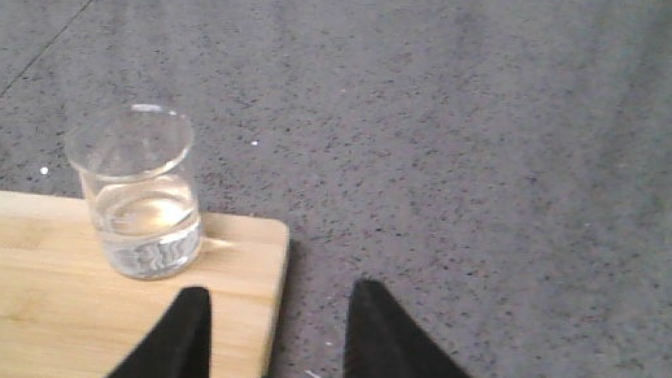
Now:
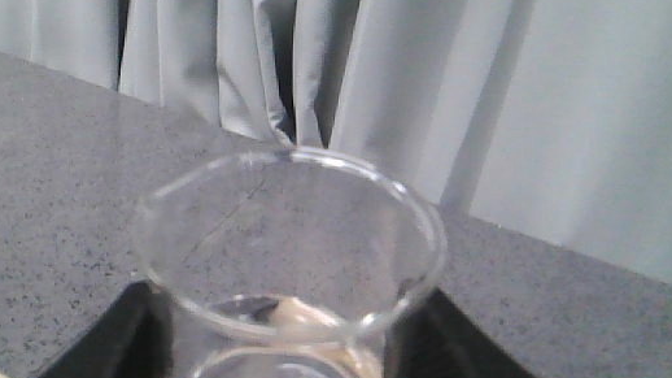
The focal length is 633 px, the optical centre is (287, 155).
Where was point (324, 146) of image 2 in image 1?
out of view
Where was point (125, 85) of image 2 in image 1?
out of view
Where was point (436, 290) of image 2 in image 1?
on the gripper
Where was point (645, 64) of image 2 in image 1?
out of view
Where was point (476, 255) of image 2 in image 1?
[301, 3]
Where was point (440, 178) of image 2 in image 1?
out of view
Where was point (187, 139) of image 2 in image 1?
out of view
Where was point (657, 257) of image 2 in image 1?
out of view
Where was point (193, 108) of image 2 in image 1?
out of view
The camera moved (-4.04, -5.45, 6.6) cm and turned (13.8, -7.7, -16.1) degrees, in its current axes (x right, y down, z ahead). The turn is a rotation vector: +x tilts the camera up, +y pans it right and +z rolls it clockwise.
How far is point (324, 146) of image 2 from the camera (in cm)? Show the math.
Match in image 1: out of view, so can't triangulate
Depth ~ 57.2 cm
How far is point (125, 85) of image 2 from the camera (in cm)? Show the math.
Match in image 1: out of view, so can't triangulate
Depth ~ 64.0 cm
